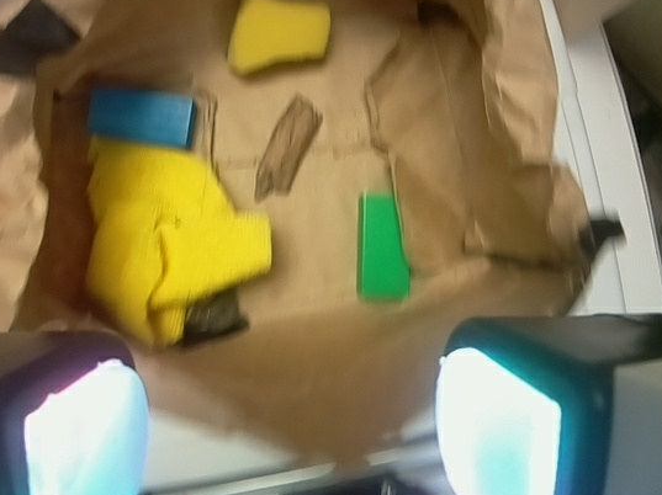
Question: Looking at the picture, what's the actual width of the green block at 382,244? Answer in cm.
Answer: About 2.6 centimetres, judging by the image.

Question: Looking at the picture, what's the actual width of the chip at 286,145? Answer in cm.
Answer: About 2.3 centimetres, judging by the image.

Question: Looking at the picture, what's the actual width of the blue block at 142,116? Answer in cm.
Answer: About 3.2 centimetres, judging by the image.

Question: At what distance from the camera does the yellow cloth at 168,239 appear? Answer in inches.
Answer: Somewhere near 8.7 inches.

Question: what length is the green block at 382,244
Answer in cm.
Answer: Roughly 6.4 centimetres at its longest.

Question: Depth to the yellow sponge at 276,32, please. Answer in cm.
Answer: 23.0 centimetres or so.

